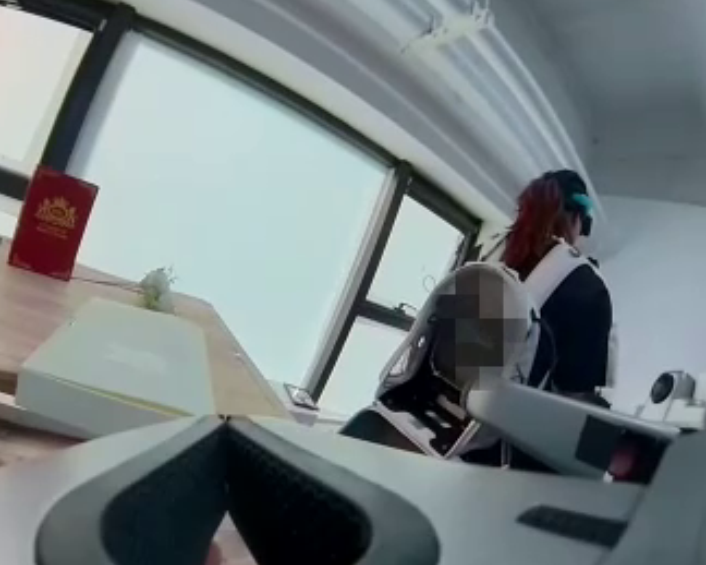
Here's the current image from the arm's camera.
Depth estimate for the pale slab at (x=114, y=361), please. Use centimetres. ~34 cm.
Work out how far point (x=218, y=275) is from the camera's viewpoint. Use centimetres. ~150 cm.
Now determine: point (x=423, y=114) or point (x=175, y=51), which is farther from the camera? Point (x=423, y=114).
